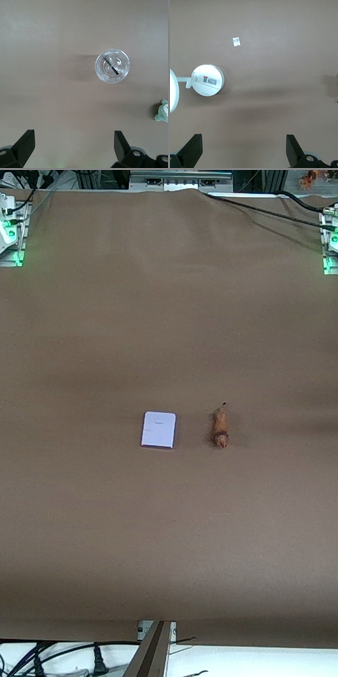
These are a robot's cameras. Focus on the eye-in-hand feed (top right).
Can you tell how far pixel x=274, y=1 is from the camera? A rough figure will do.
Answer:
51 centimeters.
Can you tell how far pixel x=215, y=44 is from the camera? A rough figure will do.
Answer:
54 centimeters.
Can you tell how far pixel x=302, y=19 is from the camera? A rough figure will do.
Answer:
51 centimeters.
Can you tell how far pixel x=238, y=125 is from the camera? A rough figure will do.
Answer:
58 centimeters.
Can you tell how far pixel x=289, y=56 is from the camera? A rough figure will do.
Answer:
54 centimeters.
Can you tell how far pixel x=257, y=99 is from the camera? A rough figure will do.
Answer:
56 centimeters.
